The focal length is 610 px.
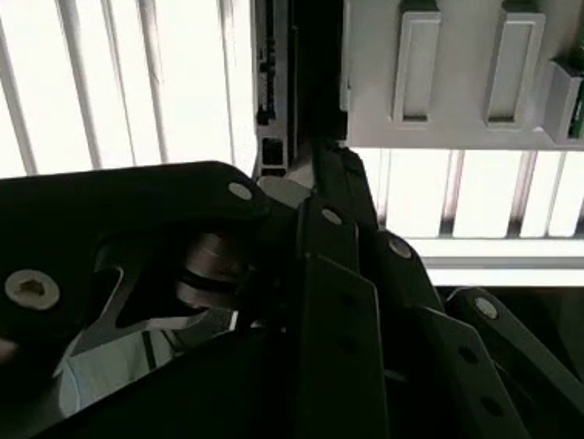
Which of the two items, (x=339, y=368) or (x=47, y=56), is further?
(x=47, y=56)

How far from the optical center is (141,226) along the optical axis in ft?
0.306

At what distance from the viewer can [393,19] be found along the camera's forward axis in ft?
0.944

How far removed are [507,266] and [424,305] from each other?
0.937 feet

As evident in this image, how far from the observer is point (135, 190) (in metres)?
0.099

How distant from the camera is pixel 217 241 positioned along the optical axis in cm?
10.6

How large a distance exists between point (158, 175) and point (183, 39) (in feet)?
0.721

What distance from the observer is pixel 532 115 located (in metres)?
0.311

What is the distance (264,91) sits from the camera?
15.8cm

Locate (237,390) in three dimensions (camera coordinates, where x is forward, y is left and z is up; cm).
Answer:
(7.8, 0.7, -2.2)

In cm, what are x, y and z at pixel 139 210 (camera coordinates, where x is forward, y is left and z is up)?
(9.5, 2.4, 0.1)

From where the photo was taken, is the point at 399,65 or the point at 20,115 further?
the point at 20,115

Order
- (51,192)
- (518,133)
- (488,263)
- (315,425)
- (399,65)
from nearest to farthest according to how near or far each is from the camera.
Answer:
(315,425)
(51,192)
(399,65)
(518,133)
(488,263)

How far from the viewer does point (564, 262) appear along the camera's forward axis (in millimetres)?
373

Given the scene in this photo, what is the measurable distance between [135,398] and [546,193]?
1.053ft

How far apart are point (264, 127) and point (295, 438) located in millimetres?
108

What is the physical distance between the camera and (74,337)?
0.073 m

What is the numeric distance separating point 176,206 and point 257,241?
17mm

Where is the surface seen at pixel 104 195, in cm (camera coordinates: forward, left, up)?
(9.5, 2.9, 0.4)

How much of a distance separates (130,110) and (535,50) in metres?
0.206

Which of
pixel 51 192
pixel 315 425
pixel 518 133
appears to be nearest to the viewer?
pixel 315 425

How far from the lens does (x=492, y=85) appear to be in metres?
0.299

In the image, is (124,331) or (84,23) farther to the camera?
(84,23)
